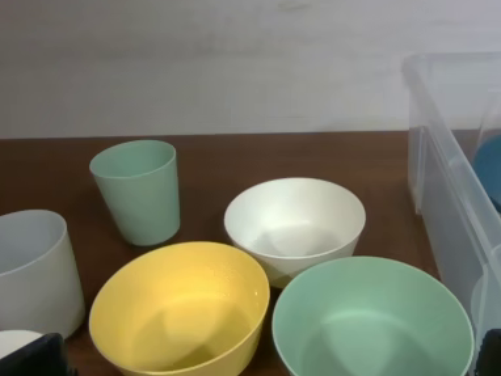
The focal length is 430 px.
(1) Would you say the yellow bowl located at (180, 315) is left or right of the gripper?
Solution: The yellow bowl located at (180, 315)? left.
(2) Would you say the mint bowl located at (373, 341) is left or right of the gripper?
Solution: The mint bowl located at (373, 341)? right.
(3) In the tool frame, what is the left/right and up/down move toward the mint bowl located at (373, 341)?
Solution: The alignment correction needed for the mint bowl located at (373, 341) in the gripper's own frame is 6.6 cm to the right and 14.8 cm down.
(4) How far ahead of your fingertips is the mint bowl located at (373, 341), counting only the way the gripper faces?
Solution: 15.7 cm ahead.
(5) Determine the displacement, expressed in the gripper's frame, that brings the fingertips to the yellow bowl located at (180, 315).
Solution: Go 7.3 cm to the left, 13.8 cm down and 17.2 cm forward.
